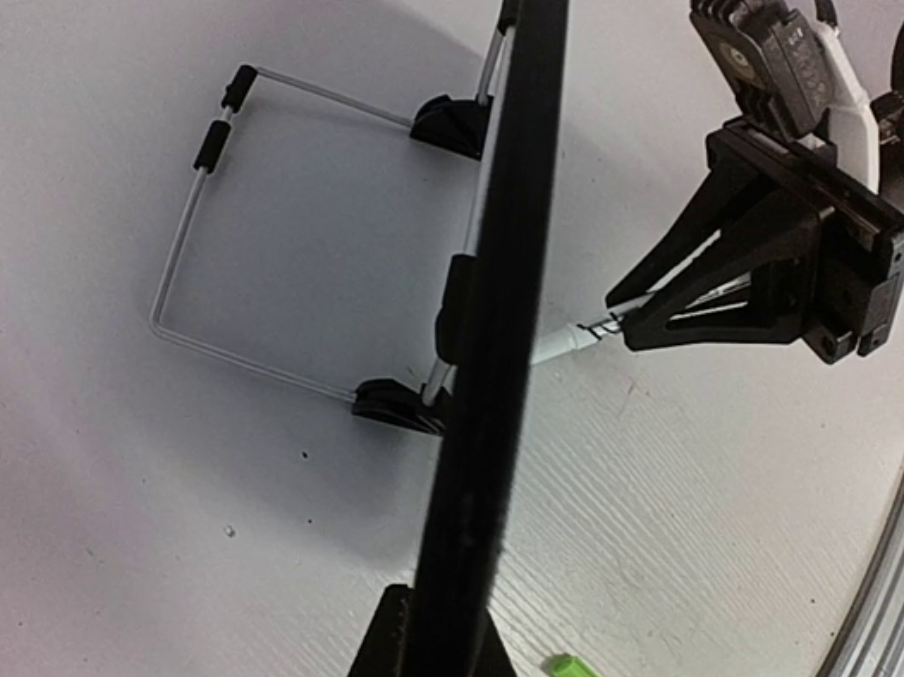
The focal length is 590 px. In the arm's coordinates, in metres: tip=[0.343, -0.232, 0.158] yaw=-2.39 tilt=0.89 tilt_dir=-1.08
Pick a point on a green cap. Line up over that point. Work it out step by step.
Green cap: at (568, 669)
Spot straight below the gripper: (328, 565)
Offset right in the picture: about 0.112 m
Offset up in the picture: about -0.053 m
Picture right, in the arm's axes = (cos(yaw), sin(yaw)) = (cos(-2.39), sin(-2.39)) = (-0.731, -0.683)
Picture up, in the arm's axes = (-sin(yaw), cos(yaw)) = (0.683, -0.731)
Move = offset right * picture right + offset up * picture up = 0.112 * (-0.731, -0.683) + (-0.053) * (0.683, -0.731) = (-0.118, -0.038) m
Target = tip + move = (0.343, -0.232) + (-0.118, -0.038) = (0.225, -0.270) m
Distance to move = sqrt((-0.118)^2 + (-0.038)^2) = 0.124 m
Lined up before the move (within 0.02 m)? 0.124 >= 0.02, so no
